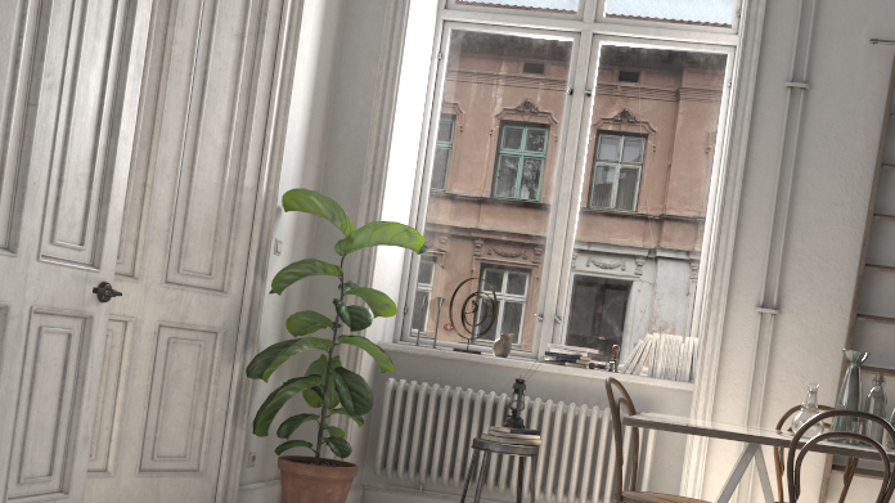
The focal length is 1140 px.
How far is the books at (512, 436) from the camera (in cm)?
578.3
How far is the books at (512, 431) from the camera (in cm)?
578.4
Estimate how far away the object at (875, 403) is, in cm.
467.7
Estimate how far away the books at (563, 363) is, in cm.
631.5
